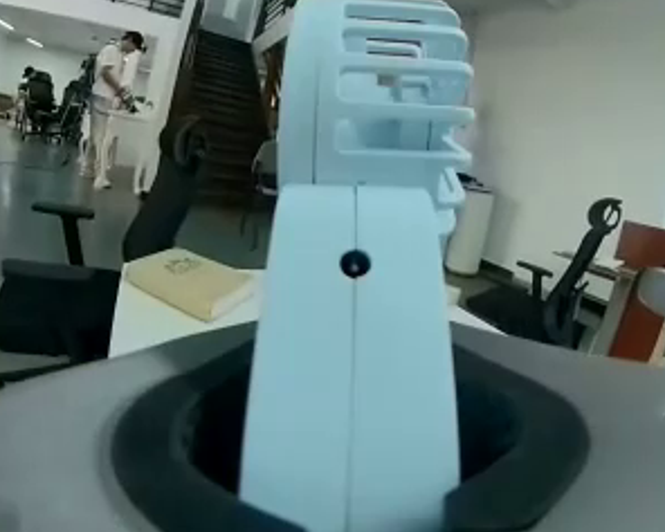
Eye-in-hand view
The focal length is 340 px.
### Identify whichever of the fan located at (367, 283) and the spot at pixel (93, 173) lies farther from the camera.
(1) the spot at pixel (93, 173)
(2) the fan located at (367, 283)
1

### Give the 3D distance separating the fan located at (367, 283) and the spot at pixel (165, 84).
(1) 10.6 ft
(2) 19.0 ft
1

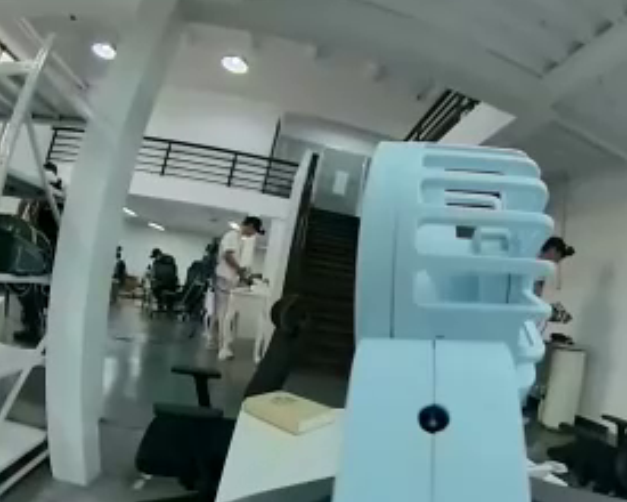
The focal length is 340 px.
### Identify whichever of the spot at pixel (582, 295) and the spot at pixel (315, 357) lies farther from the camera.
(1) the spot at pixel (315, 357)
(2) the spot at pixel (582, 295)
1

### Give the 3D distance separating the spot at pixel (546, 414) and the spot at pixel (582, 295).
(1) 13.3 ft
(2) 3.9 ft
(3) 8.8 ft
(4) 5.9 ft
2

